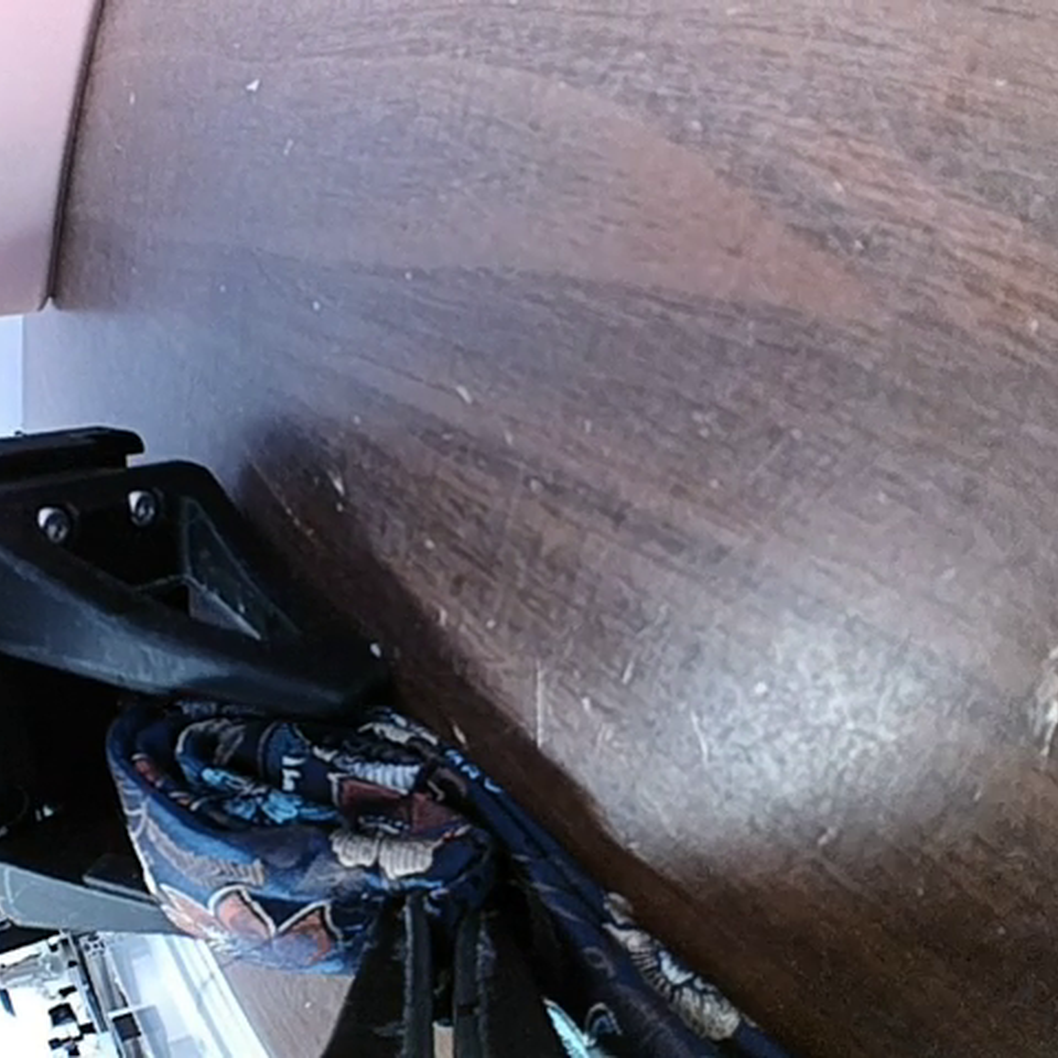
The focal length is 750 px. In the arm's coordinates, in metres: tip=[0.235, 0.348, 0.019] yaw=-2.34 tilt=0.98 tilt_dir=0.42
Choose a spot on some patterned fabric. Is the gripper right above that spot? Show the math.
Patterned fabric: pixel (278, 832)
Spot straight below the gripper: (446, 925)
Offset right in the picture ≈ -0.010 m
Offset up in the picture ≈ 0.017 m
Picture right, in the arm's axes = (cos(yaw), sin(yaw)) = (cos(-2.34), sin(-2.34)) = (-0.696, -0.718)
Picture up, in the arm's axes = (-sin(yaw), cos(yaw)) = (0.718, -0.696)
Move = offset right · picture right + offset up · picture up = -0.010 · (-0.696, -0.718) + 0.017 · (0.718, -0.696) = (0.019, -0.005) m
New position = tip + move = (0.235, 0.348) + (0.019, -0.005) = (0.254, 0.343) m
Length of the move = √(0.019² + (-0.005)²) = 0.01965 m
Lined up (within 0.02 m)? 0.01965 < 0.02, so yes
